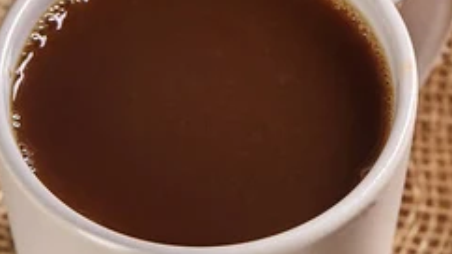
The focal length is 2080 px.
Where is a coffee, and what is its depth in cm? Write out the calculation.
Position in the image: (202, 96)
Edges: (15, 99), (389, 92)
Span in pixels = sqrt((389 - 15)^2 + (99 - 92)^2) = 374 px
True span ≈ 7.6 cm
Depth = focal length * true span / span in pixels = 2080 * 7.6 / 374 = 42.3 cm
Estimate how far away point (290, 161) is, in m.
0.420
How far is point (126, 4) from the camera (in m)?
0.434
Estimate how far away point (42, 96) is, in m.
0.420
